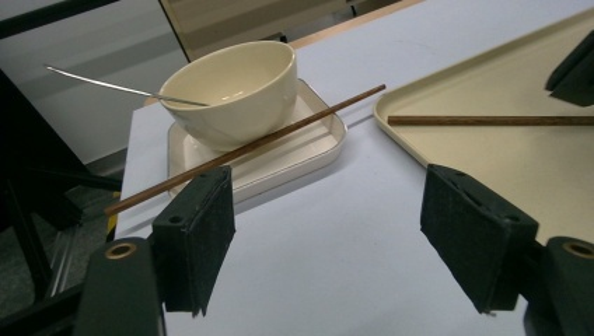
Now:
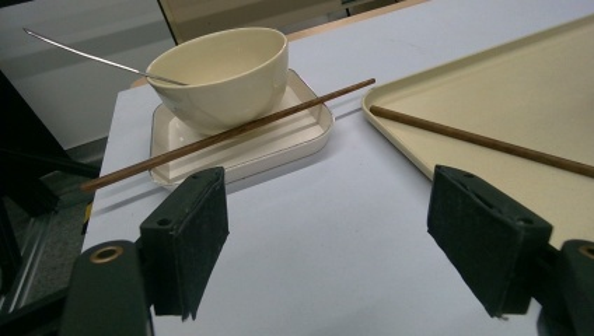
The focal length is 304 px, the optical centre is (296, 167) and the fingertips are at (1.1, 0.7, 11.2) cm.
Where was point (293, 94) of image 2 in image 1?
[304, 104]
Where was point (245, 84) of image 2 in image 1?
[256, 101]
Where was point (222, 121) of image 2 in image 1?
[235, 137]
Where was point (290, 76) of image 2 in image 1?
[300, 86]
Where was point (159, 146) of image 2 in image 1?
[175, 165]
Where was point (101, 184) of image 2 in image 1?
[123, 207]
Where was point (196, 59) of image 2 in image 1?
[207, 76]
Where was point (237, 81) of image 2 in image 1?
[248, 99]
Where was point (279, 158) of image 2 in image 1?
[294, 172]
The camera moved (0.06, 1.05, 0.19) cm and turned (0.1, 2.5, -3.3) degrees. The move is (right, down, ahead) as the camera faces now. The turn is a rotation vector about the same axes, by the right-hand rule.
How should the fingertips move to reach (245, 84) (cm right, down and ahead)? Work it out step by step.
Match in image 1: (256, 101)
Lens distortion: small
Without the rotation = (256, 101) rotated by (-0.1, -2.5, 3.3) degrees = (246, 99)
Disparity in y = 99 - 84 = 15 px
Pixels from centre = 99 - 167 = -68 px
Depth = (focal length * move down - pixels from centre * move ahead) / disparity = (304 * 1.05 - (-68) * 0.19) / 15 = (319.2 - (-12.92)) / 15 = 332.12 / 15 = 22.1 cm
Right of the camera = (x - centre x) * depth / focal length = (245 - 296) * 22.1 / 304 = -3.7 cm
Down from the camera = (y - centre y) * depth / focal length = (84 - 167) * 22.1 / 304 = -6.0 cm
From the fingertips = (right, down, depth) - fingertips = (-3.7, -6.0, 22.1) - (1.1, 0.7, 11.2) = (-4.8, -6.7, 10.9) cm
Between the fingers? no
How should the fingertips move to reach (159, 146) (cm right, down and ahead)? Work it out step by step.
Match in image 1: (175, 165)
Lens distortion: small
Without the rotation = (175, 165) rotated by (-0.1, -2.5, 3.3) degrees = (160, 158)
Disparity in y = 158 - 146 = 12 px
Pixels from centre = 158 - 167 = -9 px
Depth = (focal length * move down - pixels from centre * move ahead) / disparity = (304 * 1.05 - (-9) * 0.19) / 12 = (319.2 - (-1.71)) / 12 = 320.91 / 12 = 26.7 cm
Right of the camera = (x - centre x) * depth / focal length = (159 - 296) * 26.7 / 304 = -12.0 cm
Down from the camera = (y - centre y) * depth / focal length = (146 - 167) * 26.7 / 304 = -1.8 cm
From the fingertips = (right, down, depth) - fingertips = (-12.0, -1.8, 26.7) - (1.1, 0.7, 11.2) = (-13.1, -2.5, 15.5) cm
Between the fingers? no
